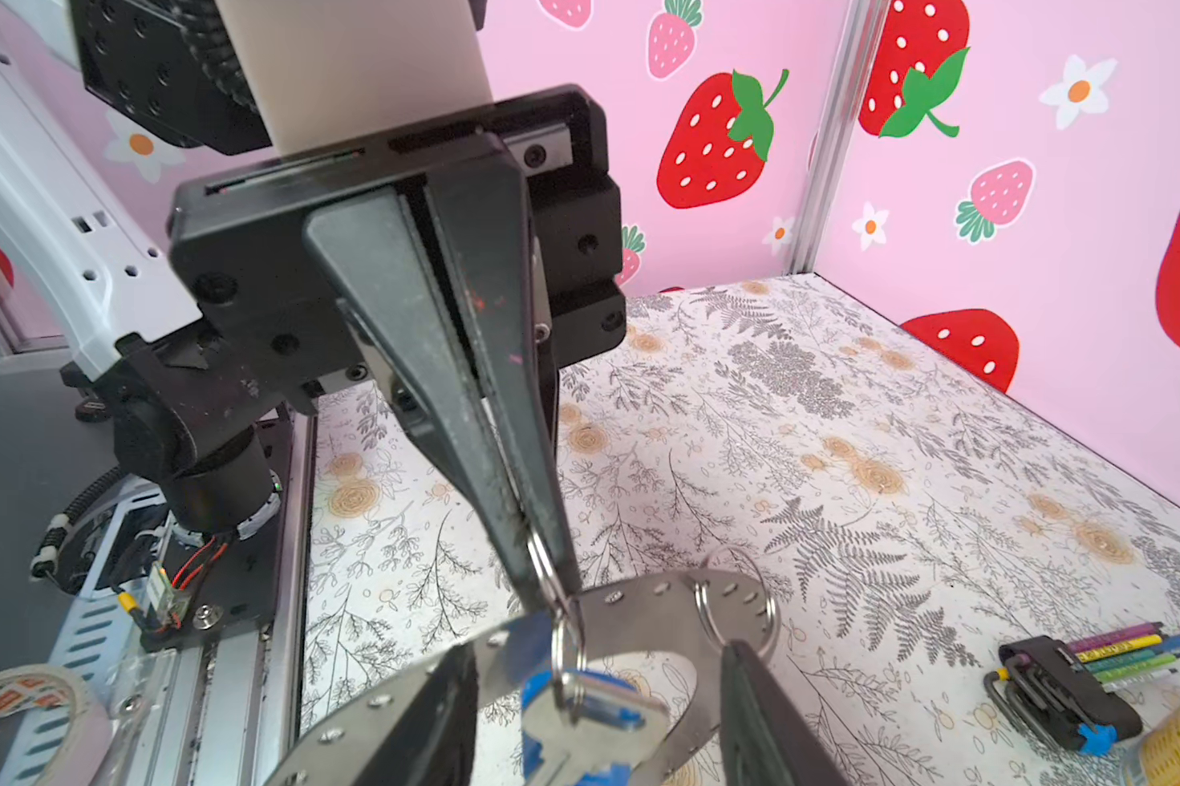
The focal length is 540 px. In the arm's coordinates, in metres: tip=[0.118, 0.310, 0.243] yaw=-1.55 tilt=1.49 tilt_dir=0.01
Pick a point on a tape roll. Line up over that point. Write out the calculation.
Tape roll: at (34, 686)
Where the gripper would land: (594, 676)
Gap right in the image ≈ -0.286 m
Gap up in the image ≈ 0.114 m
Image right, in the arm's axes = (cos(yaw), sin(yaw)) = (cos(-1.55), sin(-1.55)) = (0.021, -1.000)
Image up, in the arm's axes = (-sin(yaw), cos(yaw)) = (1.000, 0.021)
Move = gap right * image right + gap up * image up = -0.286 * (0.021, -1.000) + 0.114 * (1.000, 0.021) = (0.108, 0.288) m
New position = tip + move = (0.118, 0.310) + (0.108, 0.288) = (0.226, 0.598) m
Distance to move = sqrt(0.108^2 + 0.288^2) = 0.308 m
Lined up already (within 0.02 m)? 0.308 >= 0.02, so no
